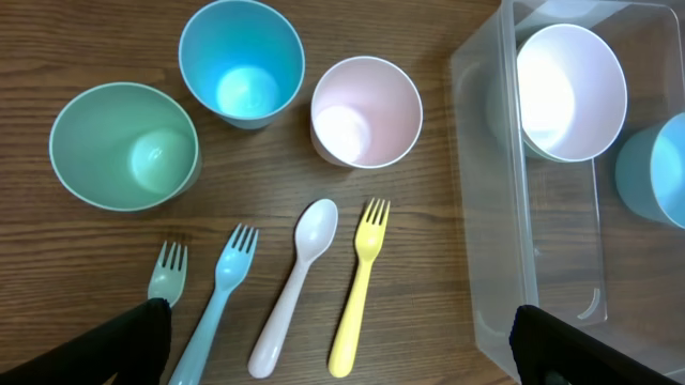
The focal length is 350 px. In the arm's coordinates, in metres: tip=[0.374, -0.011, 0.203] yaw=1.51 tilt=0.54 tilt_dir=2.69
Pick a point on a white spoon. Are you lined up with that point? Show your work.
White spoon: pixel (317, 225)
Spot straight below the gripper: (288, 241)
Gap right in the picture ~ 0.024 m
Gap up in the picture ~ 0.014 m
Picture right, in the arm's axes = (cos(yaw), sin(yaw)) = (cos(1.51), sin(1.51)) = (0.061, 0.998)
Picture up, in the arm's axes = (-sin(yaw), cos(yaw)) = (-0.998, 0.061)
Move = gap right * picture right + gap up * picture up = 0.024 * (0.061, 0.998) + 0.014 * (-0.998, 0.061) = (-0.013, 0.025) m
New position = tip + move = (0.374, -0.011) + (-0.013, 0.025) = (0.361, 0.014) m
Length of the move = sqrt((-0.013)**2 + 0.025**2) = 0.028 m
Lined up (within 0.02 m)? 0.028 >= 0.02, so no
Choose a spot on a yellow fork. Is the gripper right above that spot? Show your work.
Yellow fork: pixel (375, 219)
Spot straight below the gripper: (288, 241)
Gap right in the picture ~ 0.078 m
Gap up in the picture ~ 0.019 m
Picture right, in the arm's axes = (cos(yaw), sin(yaw)) = (cos(1.51), sin(1.51)) = (0.061, 0.998)
Picture up, in the arm's axes = (-sin(yaw), cos(yaw)) = (-0.998, 0.061)
Move = gap right * picture right + gap up * picture up = 0.078 * (0.061, 0.998) + 0.019 * (-0.998, 0.061) = (-0.014, 0.079) m
New position = tip + move = (0.374, -0.011) + (-0.014, 0.079) = (0.360, 0.068) m
Length of the move = sqrt((-0.014)**2 + 0.079**2) = 0.080 m
Lined up (within 0.02 m)? 0.080 >= 0.02, so no
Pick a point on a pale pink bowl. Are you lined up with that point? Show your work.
Pale pink bowl: pixel (367, 111)
Spot straight below the gripper: (288, 241)
Gap right in the picture ~ 0.064 m
Gap up in the picture ~ 0.112 m
Picture right, in the arm's axes = (cos(yaw), sin(yaw)) = (cos(1.51), sin(1.51)) = (0.061, 0.998)
Picture up, in the arm's axes = (-sin(yaw), cos(yaw)) = (-0.998, 0.061)
Move = gap right * picture right + gap up * picture up = 0.064 * (0.061, 0.998) + 0.112 * (-0.998, 0.061) = (-0.108, 0.071) m
New position = tip + move = (0.374, -0.011) + (-0.108, 0.071) = (0.266, 0.060) m
Length of the move = sqrt((-0.108)**2 + 0.071**2) = 0.129 m
Lined up (within 0.02 m)? 0.129 >= 0.02, so no
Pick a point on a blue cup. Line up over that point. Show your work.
Blue cup: pixel (650, 164)
Spot straight below the gripper: (288, 241)
Gap right in the picture ~ 0.312 m
Gap up in the picture ~ 0.070 m
Picture right, in the arm's axes = (cos(yaw), sin(yaw)) = (cos(1.51), sin(1.51)) = (0.061, 0.998)
Picture up, in the arm's axes = (-sin(yaw), cos(yaw)) = (-0.998, 0.061)
Move = gap right * picture right + gap up * picture up = 0.312 * (0.061, 0.998) + 0.070 * (-0.998, 0.061) = (-0.051, 0.316) m
New position = tip + move = (0.374, -0.011) + (-0.051, 0.316) = (0.323, 0.305) m
Length of the move = sqrt((-0.051)**2 + 0.316**2) = 0.320 m
Already lined up (within 0.02 m)? 0.320 >= 0.02, so no
